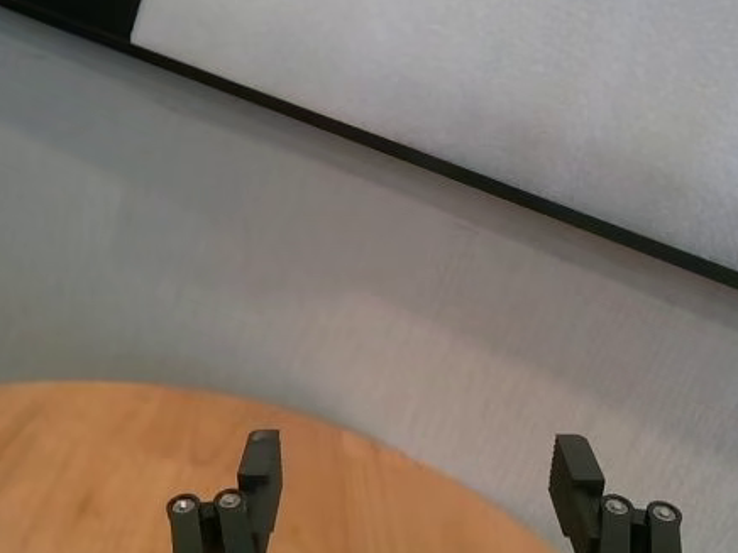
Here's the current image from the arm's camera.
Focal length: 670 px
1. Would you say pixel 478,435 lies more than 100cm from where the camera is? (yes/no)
No
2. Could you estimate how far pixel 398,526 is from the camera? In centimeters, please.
Roughly 48.2cm
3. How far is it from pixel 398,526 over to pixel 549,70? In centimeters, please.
Roughly 34.4cm
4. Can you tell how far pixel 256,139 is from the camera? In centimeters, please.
Roughly 59.9cm
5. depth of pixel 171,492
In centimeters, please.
Roughly 43.6cm
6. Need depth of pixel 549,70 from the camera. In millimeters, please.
Roughly 471mm
